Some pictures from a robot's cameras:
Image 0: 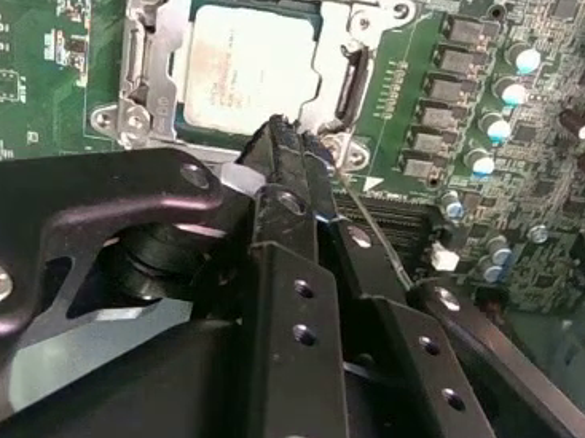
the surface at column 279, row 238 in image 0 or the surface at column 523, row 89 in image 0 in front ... The surface at column 279, row 238 in image 0.
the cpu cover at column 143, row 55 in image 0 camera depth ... 20 cm.
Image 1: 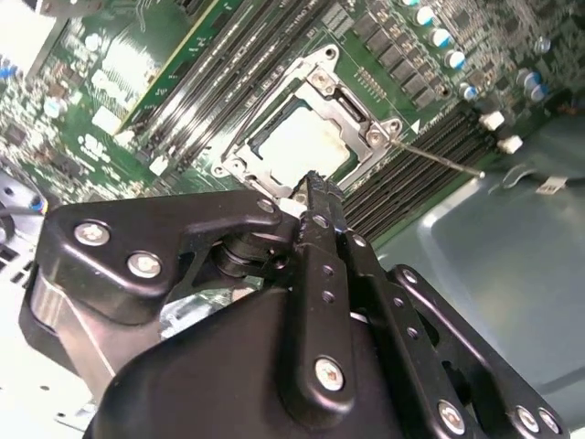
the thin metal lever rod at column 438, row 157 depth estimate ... 22 cm.
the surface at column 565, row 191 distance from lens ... 18 cm.
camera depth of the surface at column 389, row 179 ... 23 cm.
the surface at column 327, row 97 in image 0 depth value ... 22 cm.
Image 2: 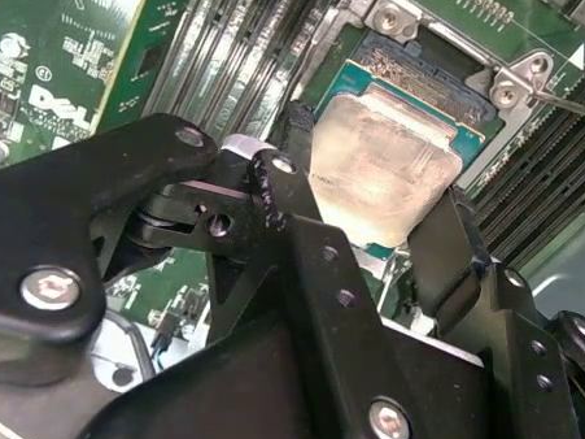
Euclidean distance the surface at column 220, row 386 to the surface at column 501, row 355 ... 5 cm.
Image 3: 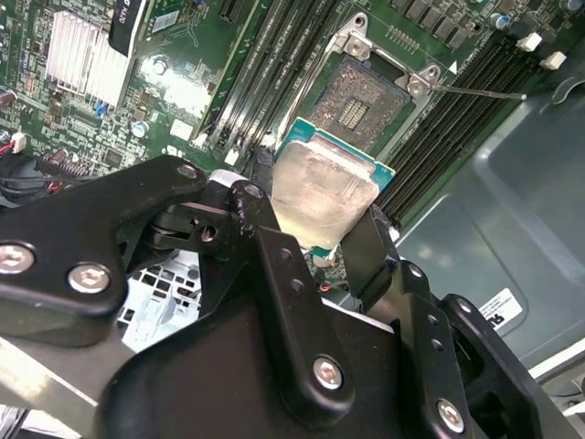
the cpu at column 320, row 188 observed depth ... 14 cm.
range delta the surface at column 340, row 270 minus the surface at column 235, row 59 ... 12 cm.
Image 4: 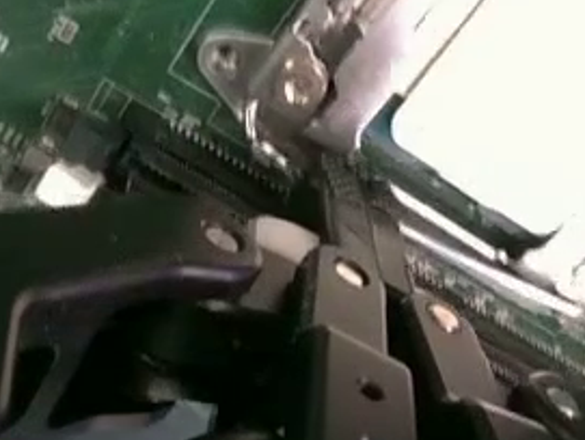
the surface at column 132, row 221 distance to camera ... 10 cm.
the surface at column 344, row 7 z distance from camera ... 14 cm.
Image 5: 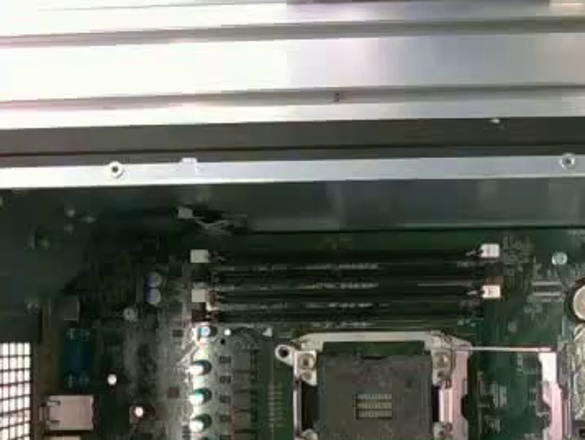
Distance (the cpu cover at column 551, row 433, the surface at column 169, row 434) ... 20 cm.
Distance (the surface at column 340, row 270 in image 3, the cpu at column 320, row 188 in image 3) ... 19 cm.
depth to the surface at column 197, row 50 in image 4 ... 15 cm.
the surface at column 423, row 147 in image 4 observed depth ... 15 cm.
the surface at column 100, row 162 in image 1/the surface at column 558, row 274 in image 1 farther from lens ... The surface at column 100, row 162 in image 1.
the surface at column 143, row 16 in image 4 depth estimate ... 15 cm.
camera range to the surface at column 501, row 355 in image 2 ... 9 cm.
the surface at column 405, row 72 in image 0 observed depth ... 22 cm.
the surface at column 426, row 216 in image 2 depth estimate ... 15 cm.
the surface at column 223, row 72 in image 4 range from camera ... 15 cm.
